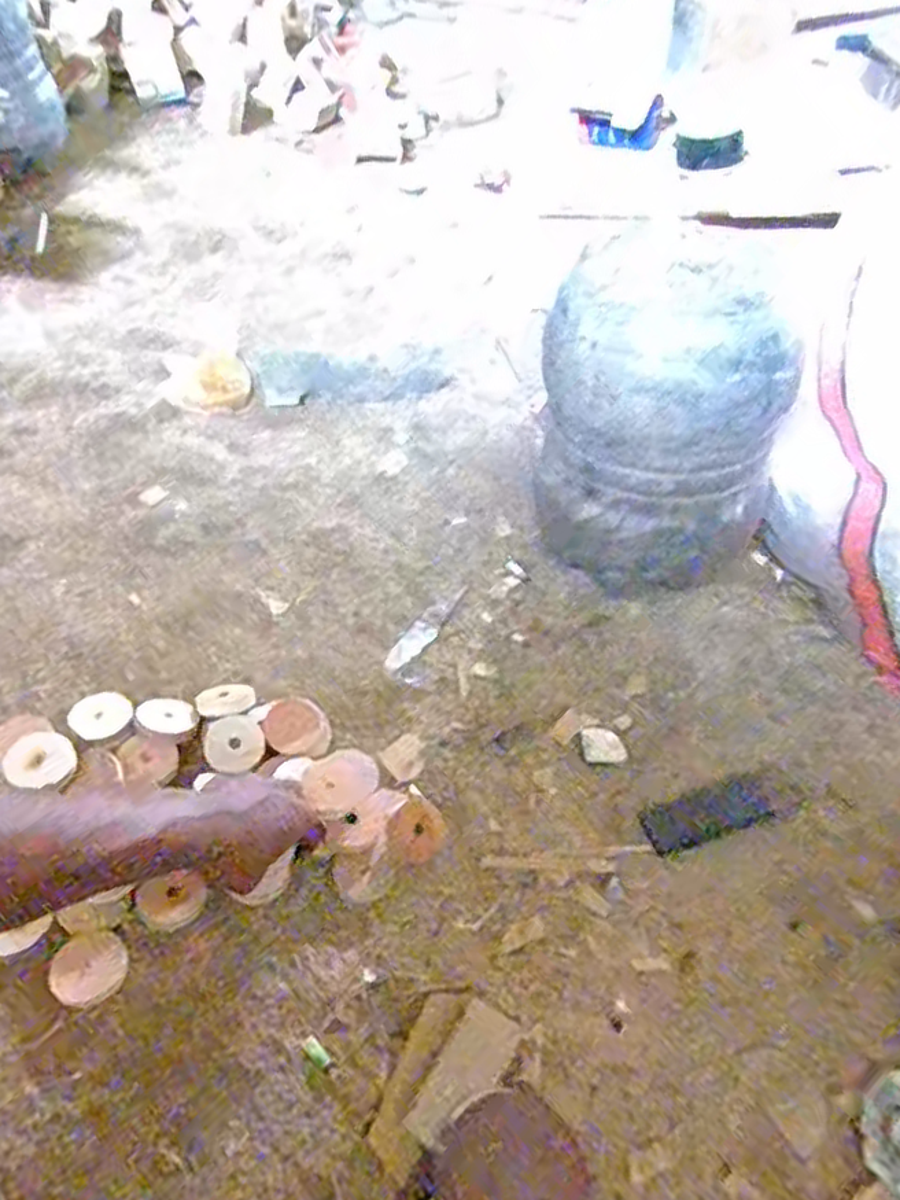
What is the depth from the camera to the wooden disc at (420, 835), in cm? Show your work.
Edges: (416, 797), (416, 865)
Real span parallel to the image plane ~ 5.7 cm
Span in pixels = 865 - 797 = 68 px
Focal length ~ 820 px
Distance = focal length * real span / span in pixels = 820 * 5.7 / 68 = 68.7 cm
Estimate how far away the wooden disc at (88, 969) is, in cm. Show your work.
Edges: (48, 969), (128, 969)
Real span parallel to the image plane ~ 5.8 cm
Span in pixels = 128 - 48 = 80 px
Distance = focal length * real span / span in pixels = 820 * 5.8 / 80 = 59.5 cm
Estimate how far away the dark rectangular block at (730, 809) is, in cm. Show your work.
Edges: (646, 838), (792, 785)
Real span parallel to the image plane ~ 13.4 cm
Span in pixels = sqrt((792 - 646)**2 + (838 - 785)**2) = 155 px
Distance = focal length * real span / span in pixels = 820 * 13.4 / 155 = 70.9 cm
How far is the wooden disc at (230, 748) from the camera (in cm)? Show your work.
Edges: (202, 744), (266, 744)
Real span parallel to the image plane ~ 5.6 cm
Span in pixels = 266 - 202 = 64 px
Distance = focal length * real span / span in pixels = 820 * 5.6 / 64 = 71.8 cm
